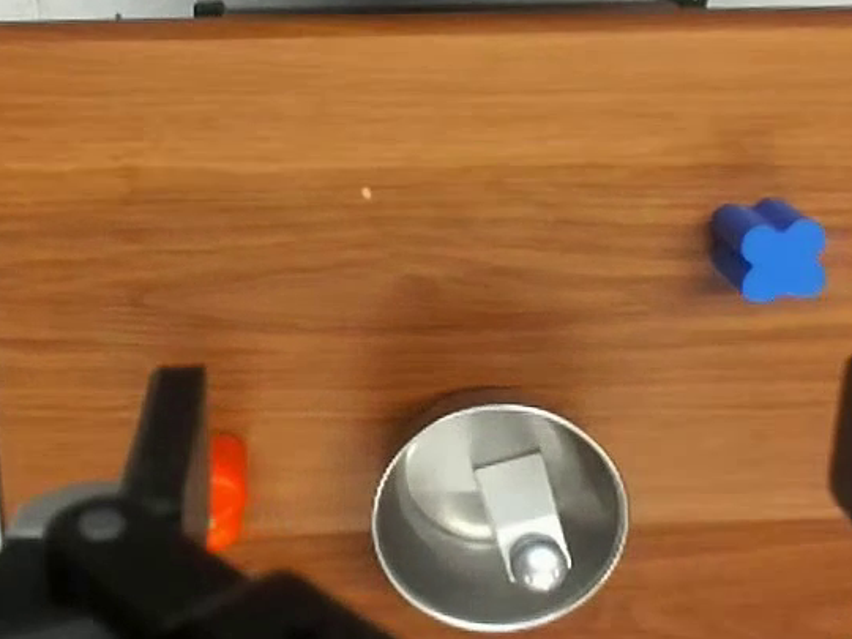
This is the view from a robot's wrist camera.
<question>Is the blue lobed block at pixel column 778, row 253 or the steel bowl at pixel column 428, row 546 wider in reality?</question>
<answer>the steel bowl</answer>
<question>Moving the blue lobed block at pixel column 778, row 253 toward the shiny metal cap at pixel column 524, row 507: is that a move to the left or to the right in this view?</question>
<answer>left</answer>
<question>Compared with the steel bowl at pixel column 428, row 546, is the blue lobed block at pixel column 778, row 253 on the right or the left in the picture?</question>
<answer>right</answer>
